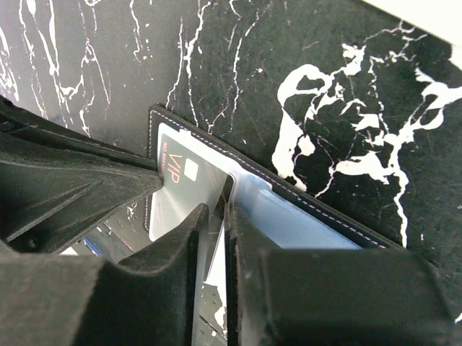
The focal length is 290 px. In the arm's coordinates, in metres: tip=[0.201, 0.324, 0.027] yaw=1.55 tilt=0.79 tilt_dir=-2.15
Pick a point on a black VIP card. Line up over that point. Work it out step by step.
Black VIP card: at (193, 182)
Going straight down, the gripper lands at: (227, 200)
Offset right in the image ≈ -0.025 m
Offset up in the image ≈ 0.003 m
Image right, in the arm's axes = (cos(yaw), sin(yaw)) = (cos(1.55), sin(1.55)) = (0.021, 1.000)
Image up, in the arm's axes = (-sin(yaw), cos(yaw)) = (-1.000, 0.021)
Move = offset right · image right + offset up · image up = -0.025 · (0.021, 1.000) + 0.003 · (-1.000, 0.021) = (-0.004, -0.025) m
Goal = tip + move = (0.201, 0.324) + (-0.004, -0.025) = (0.197, 0.299) m
Length of the move = √((-0.004)² + (-0.025)²) = 0.025 m
Lined up before the move (within 0.02 m)? 0.025 ≥ 0.02, so no
